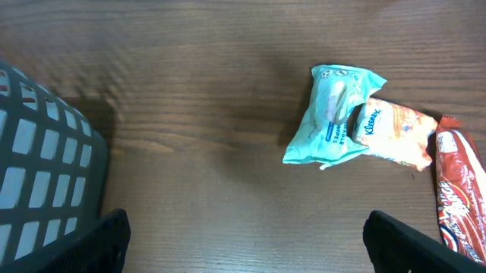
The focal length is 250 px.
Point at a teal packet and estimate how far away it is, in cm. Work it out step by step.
Pixel: (345, 86)
Edge pixels: (322, 168), (348, 67)
Apparent span = √((348 - 322)² + (168 - 67)²) = 104 px
True span ≈ 10.8 cm
Depth = focal length · true span / apparent span = 250 · 10.8 / 104 = 26.0 cm
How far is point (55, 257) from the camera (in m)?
0.06
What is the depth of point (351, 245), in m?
0.24
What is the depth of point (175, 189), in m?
0.27
